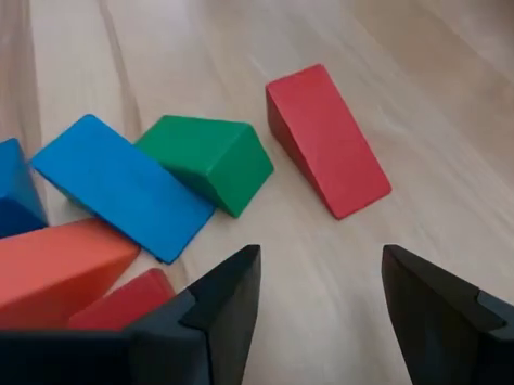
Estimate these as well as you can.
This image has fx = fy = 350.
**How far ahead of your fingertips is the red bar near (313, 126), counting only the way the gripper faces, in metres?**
0.054

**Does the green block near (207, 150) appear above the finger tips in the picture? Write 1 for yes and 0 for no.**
1

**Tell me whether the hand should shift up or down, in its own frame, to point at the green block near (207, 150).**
up

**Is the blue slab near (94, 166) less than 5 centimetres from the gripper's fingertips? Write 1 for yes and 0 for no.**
0

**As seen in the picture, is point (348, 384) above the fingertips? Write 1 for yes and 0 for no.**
0

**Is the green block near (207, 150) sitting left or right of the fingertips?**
left

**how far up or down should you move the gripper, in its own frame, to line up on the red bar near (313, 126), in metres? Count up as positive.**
0.031

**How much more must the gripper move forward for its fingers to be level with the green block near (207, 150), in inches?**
1.6

